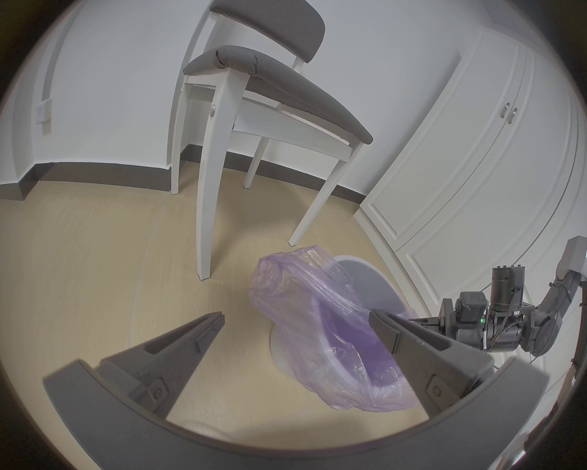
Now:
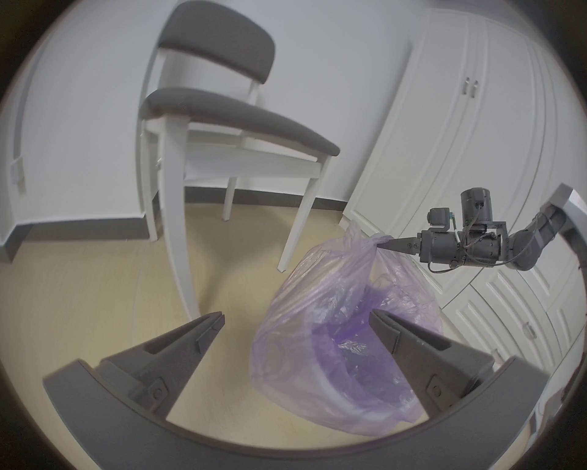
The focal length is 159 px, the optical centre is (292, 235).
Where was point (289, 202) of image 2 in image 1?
[310, 183]
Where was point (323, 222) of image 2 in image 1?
[339, 210]
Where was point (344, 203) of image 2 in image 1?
[363, 196]
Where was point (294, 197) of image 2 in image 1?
[316, 179]
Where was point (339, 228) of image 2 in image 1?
[353, 219]
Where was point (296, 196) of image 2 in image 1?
[318, 179]
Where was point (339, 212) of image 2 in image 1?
[356, 204]
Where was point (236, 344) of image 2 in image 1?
[237, 302]
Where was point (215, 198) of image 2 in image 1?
[239, 165]
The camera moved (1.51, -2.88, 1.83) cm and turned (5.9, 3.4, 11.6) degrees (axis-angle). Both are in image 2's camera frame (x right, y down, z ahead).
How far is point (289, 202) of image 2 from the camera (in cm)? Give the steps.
Match in image 1: (310, 183)
Lens distortion: small
Corrected for the turn = (310, 183) rotated by (-5.9, -3.4, -11.6) degrees = (291, 199)
Parallax in y = 199 - 202 = -3 px, too small to triangulate
Depth: about 103.6 cm
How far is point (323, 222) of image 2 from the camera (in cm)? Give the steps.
Match in image 1: (339, 210)
Lens distortion: small
Corrected for the turn = (339, 210) rotated by (-5.9, -3.4, -11.6) degrees = (324, 219)
Parallax in y = 219 - 222 = -3 px, too small to triangulate
Depth: about 103.5 cm
